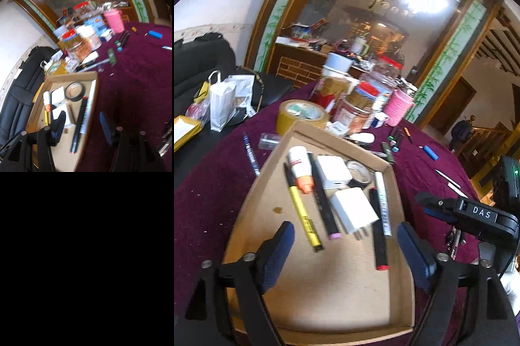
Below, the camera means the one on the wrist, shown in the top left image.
The image puts the red-ended marker seen at column 79, row 124 at a depth of 17.0 cm.
The actual distance between pixel column 91, row 42 and the red-ended marker seen at column 79, row 124 is close to 30.7 cm.
From the viewpoint of this photo, pixel column 31, row 141 is 5.4 cm away.
The camera sees pixel column 58, row 37 at a depth of 35.1 cm.
Checking pixel column 107, row 56 against pixel column 57, row 94, the one with less depth is pixel column 57, row 94.
The camera sees pixel column 57, row 71 at a depth of 29.3 cm.
Comparing pixel column 128, row 116 and pixel column 91, row 42, the more distant object is pixel column 91, row 42.
